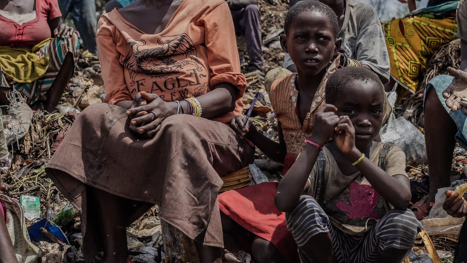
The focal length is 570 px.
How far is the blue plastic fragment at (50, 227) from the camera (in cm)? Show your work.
Endpoints: (27, 227), (69, 243)
Real size ~ 27.1 cm
Size in pixels = sqrt((69 - 27)**2 + (243 - 227)**2) = 45 px
Distance = focal length * real size / size in pixels = 570 * 27.1 / 45 = 343.3 cm
